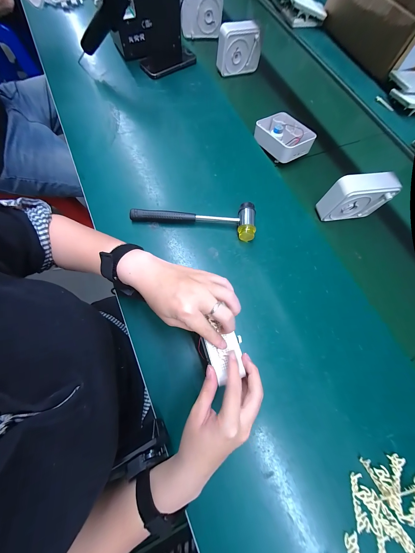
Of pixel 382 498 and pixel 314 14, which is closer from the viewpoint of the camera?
pixel 382 498

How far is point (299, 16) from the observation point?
0.729 m

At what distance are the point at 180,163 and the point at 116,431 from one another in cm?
52.4

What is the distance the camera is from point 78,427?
0.175 metres

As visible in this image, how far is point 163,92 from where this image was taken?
1.841 feet

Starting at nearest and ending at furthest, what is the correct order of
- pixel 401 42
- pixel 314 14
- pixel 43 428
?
pixel 43 428, pixel 401 42, pixel 314 14

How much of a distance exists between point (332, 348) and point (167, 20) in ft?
3.083

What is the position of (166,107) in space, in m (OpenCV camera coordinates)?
(-0.111, -0.458, 0.539)

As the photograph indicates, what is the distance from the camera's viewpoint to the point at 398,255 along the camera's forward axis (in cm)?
45.8

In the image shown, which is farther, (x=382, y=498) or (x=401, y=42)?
(x=401, y=42)

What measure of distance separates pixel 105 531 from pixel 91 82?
3.023ft

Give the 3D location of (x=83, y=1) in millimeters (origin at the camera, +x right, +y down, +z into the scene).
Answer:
(-421, -939, 679)

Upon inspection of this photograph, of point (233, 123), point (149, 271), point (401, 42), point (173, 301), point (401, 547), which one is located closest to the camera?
point (173, 301)

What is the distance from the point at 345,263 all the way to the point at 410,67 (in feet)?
2.544

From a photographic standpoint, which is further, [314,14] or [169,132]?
[314,14]

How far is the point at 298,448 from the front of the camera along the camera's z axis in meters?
0.313

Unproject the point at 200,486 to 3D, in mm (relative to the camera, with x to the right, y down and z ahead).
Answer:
(-8, 230, 219)

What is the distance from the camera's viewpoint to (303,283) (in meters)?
0.398

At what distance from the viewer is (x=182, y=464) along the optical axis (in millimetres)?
219

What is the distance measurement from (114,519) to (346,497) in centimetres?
31.9

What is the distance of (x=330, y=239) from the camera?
0.443 meters

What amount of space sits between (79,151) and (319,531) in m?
0.818

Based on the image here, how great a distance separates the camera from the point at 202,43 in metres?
0.691
